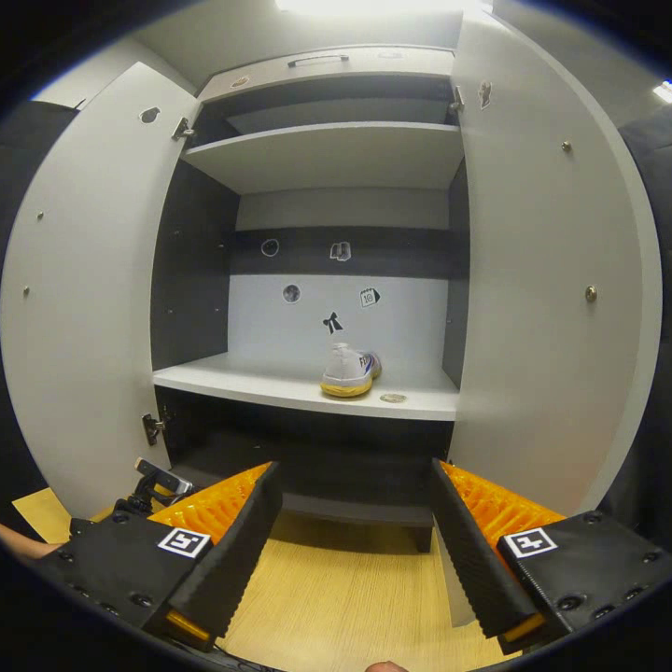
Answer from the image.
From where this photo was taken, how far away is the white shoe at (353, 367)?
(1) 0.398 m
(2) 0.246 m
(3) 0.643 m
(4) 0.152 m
1
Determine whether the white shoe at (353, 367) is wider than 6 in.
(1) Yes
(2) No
2
